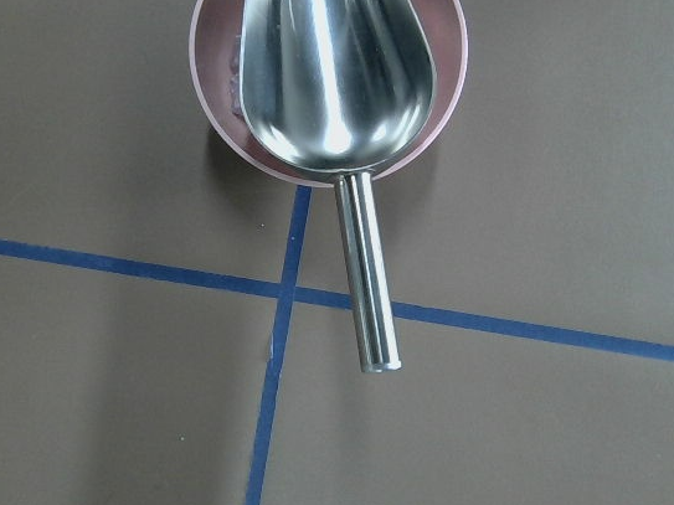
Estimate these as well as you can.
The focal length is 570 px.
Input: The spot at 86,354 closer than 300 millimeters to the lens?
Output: No
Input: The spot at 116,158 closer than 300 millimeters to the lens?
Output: No
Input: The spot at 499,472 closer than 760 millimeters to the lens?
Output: Yes
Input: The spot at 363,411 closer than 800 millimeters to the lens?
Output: Yes
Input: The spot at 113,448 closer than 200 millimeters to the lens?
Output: No
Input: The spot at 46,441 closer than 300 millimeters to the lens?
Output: No
